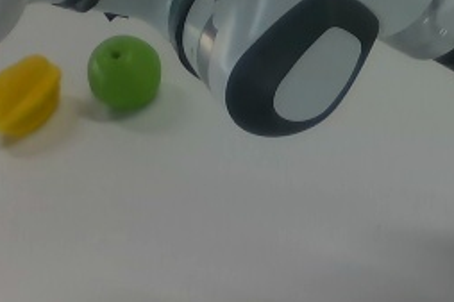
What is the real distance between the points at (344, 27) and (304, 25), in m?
0.026
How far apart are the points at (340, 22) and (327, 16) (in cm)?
0.9
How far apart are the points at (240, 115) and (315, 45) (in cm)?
6.9
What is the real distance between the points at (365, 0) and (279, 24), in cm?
5.9
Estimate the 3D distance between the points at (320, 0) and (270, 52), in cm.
4.4
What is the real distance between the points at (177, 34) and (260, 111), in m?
0.096
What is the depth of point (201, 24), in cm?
71.1
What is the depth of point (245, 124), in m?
0.696
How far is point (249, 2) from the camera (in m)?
0.669
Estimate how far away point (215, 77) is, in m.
0.689
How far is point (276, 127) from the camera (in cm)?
69.8
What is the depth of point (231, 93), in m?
0.681
